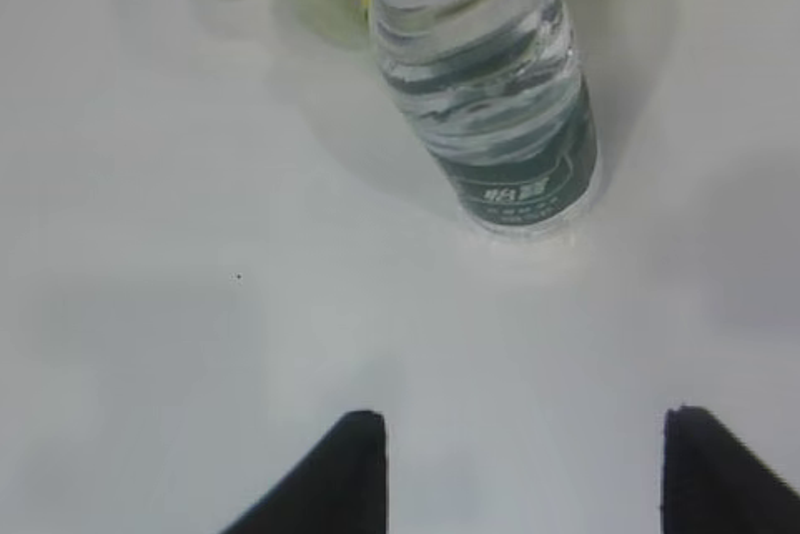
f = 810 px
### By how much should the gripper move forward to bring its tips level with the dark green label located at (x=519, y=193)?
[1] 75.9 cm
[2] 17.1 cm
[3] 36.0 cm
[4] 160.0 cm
[2] 17.1 cm

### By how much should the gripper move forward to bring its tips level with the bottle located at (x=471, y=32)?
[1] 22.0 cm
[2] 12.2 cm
[2] 12.2 cm

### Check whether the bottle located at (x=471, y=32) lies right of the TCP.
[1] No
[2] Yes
[1] No

